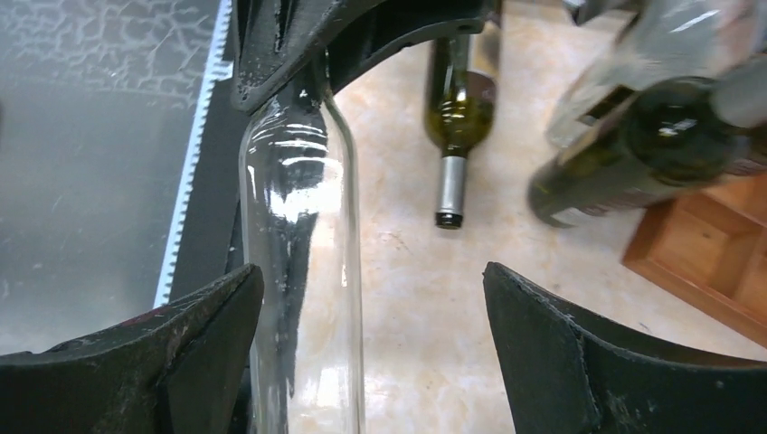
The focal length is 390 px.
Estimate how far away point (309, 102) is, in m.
0.182
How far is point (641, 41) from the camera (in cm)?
27.1
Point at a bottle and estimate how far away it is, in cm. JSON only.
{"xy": [461, 85], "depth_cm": 37.6}
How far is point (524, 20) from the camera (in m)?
0.465
